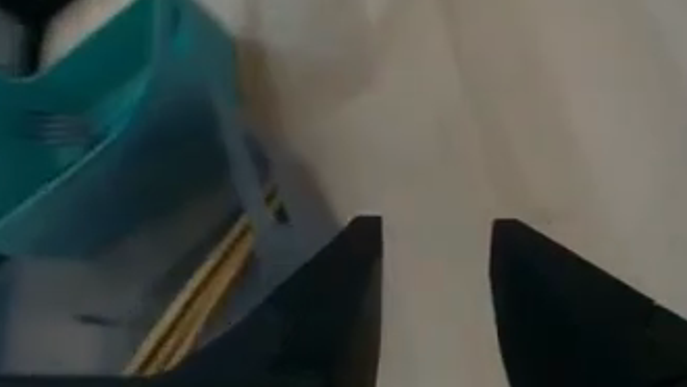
1. Would you say the spot at pixel (86, 302) sits under 0.2 meters away from the camera?
No.
2. what depth is the spot at pixel (504, 119) at
Measure in meters.
Around 0.296 meters.
3. Which of the spot at pixel (461, 90) and the spot at pixel (644, 105) is at the front, depth-wise?
Pretty sure it's the spot at pixel (644, 105).
4. depth of the spot at pixel (155, 227)
Measure in meters.
0.427 meters from the camera.
5. does the spot at pixel (96, 217) exceed 0.9 meters in distance from the camera
No.
6. what depth is the spot at pixel (1, 346) at
Measure in meters.
Depth: 0.483 meters.
